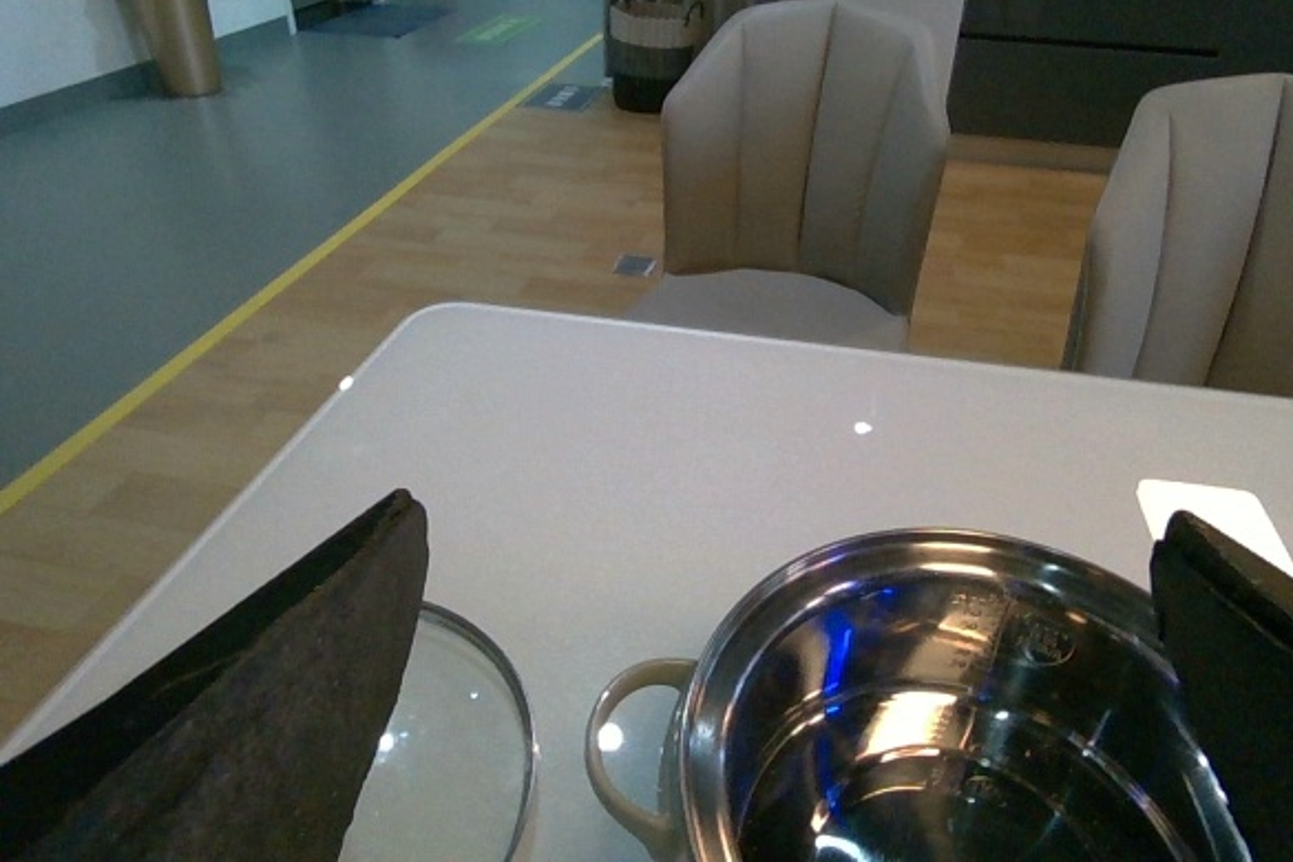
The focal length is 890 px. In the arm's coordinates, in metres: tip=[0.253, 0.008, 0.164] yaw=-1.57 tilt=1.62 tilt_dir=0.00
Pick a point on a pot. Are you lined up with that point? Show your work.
Pot: at (951, 564)
Where the gripper would land, going straight down: below the picture
Error right in the picture ≈ 0.106 m
Error up in the picture ≈ 0.219 m
Picture right, in the arm's axes = (cos(yaw), sin(yaw)) = (cos(-1.57), sin(-1.57)) = (0.001, -1.000)
Picture up, in the arm's axes = (-sin(yaw), cos(yaw)) = (1.000, 0.001)
Move = error right × picture right + error up × picture up = 0.106 × (0.001, -1.000) + 0.219 × (1.000, 0.001) = (0.219, -0.106) m
Goal = tip + move = (0.253, 0.008) + (0.219, -0.106) = (0.472, -0.098) m
Distance to move = √(0.219² + (-0.106)²) = 0.243 m
Lined up (within 0.02 m)? 0.243 ≥ 0.02, so no
